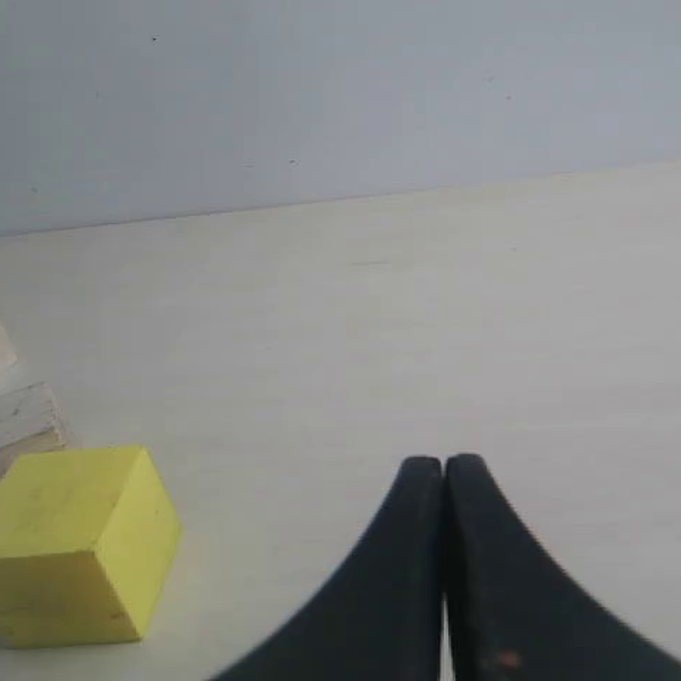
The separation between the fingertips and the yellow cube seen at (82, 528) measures 0.215 m.
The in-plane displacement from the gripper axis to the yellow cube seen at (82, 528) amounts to 0.138 m to the left and 0.102 m down.
